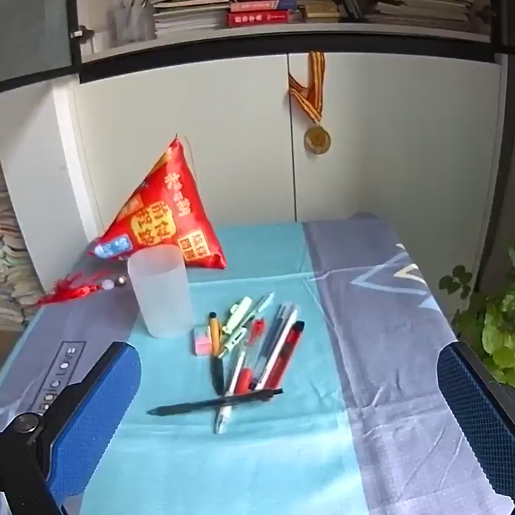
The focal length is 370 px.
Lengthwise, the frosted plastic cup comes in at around 11.5 cm.
